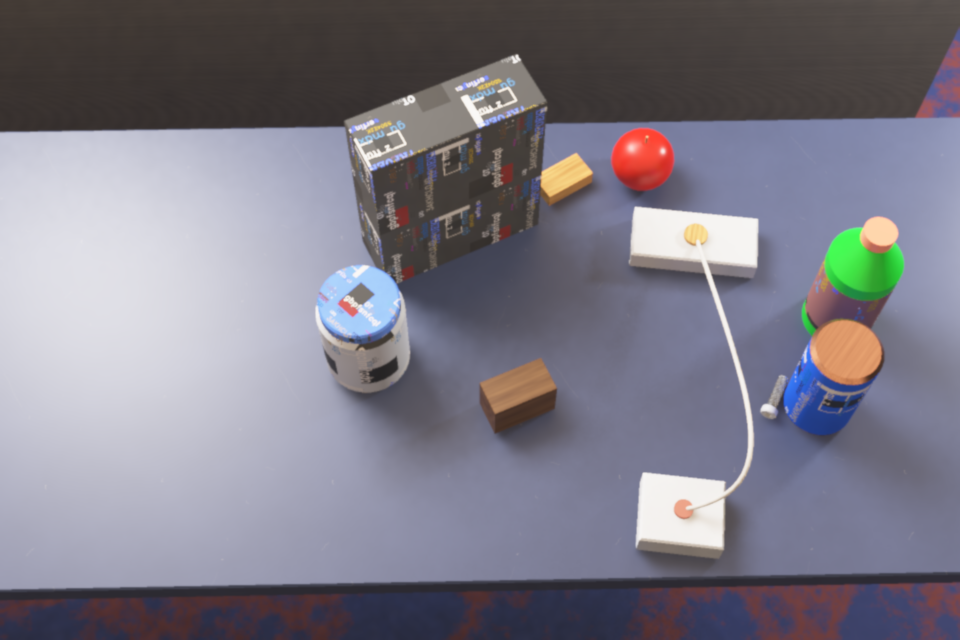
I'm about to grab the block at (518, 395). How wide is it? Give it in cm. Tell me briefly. About 7.0 centimetres across.
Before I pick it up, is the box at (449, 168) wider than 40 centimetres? Nope.
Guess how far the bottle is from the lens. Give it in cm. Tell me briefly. Depth: 118.3 centimetres.
